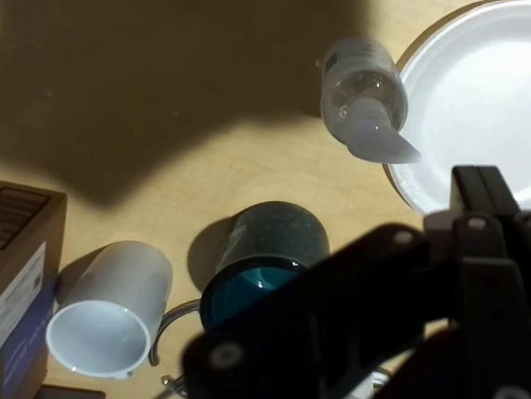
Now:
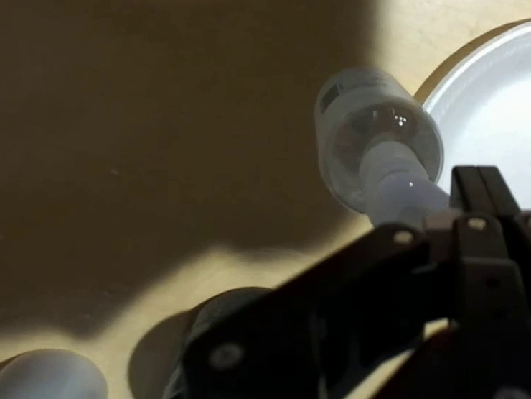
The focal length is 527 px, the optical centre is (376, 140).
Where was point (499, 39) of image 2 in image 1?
[467, 15]
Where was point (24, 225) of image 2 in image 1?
[112, 150]
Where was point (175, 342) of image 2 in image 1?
[221, 238]
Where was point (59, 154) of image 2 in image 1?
[136, 99]
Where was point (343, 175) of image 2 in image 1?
[336, 118]
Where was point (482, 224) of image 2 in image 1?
on the gripper
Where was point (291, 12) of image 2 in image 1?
out of view
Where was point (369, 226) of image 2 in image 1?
[364, 157]
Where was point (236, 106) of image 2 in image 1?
[264, 65]
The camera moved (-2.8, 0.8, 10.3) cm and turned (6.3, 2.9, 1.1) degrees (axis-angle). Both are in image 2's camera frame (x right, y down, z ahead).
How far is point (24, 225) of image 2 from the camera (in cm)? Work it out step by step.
In image 1: (112, 150)
Lens distortion: small
Corrected for the turn = (112, 150) rotated by (-6.3, -2.9, -1.1) degrees = (76, 215)
Parallax in x = 76 - 24 = 52 px
Pixels from centre = 76 - 376 = -300 px
Depth = (focal length * move right - pixels from centre * move ahead) / parallax = (527 * (-2.8) - (-300) * 10.3) / 52 = (-1475.6 - (-3090)) / 52 = 1614.4 / 52 = 31.0 cm
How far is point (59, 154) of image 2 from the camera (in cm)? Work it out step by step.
In image 1: (136, 99)
Lens distortion: small
Corrected for the turn = (136, 99) rotated by (-6.3, -2.9, -1.1) degrees = (103, 162)
Parallax in x = 103 - 59 = 44 px
Pixels from centre = 103 - 376 = -273 px
Depth = (focal length * move right - pixels from centre * move ahead) / parallax = (527 * (-2.8) - (-273) * 10.3) / 44 = (-1475.6 - (-2811.9)) / 44 = 1336.3 / 44 = 30.4 cm
